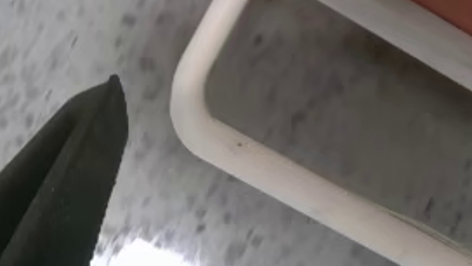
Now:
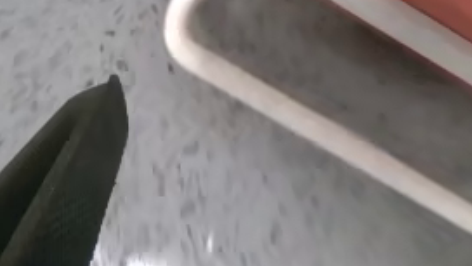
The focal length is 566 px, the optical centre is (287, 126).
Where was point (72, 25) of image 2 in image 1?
[76, 10]
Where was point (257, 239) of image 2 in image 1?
out of view
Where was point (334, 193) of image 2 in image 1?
[421, 229]
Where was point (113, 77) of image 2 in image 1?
on the gripper
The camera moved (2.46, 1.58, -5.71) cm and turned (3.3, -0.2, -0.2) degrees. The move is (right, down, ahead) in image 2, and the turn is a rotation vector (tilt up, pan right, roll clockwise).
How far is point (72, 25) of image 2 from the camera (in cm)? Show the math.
Same point in image 1: (76, 10)
Lens distortion: small
With the camera's turn undone = (76, 10) rotated by (-3.3, 0.2, 0.2) degrees = (81, 43)
Disparity in y = 43 - 25 = 18 px
Pixels from centre = 43 - 126 = -83 px
Depth = (focal length * move down - pixels from centre * move ahead) / disparity = (566 * 1.58 - (-83) * (-5.71)) / 18 = (894.28 - 473.93) / 18 = 420.35 / 18 = 23.4 cm
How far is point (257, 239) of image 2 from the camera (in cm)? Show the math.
Same point in image 1: out of view, so can't triangulate
Depth ~ 23.6 cm
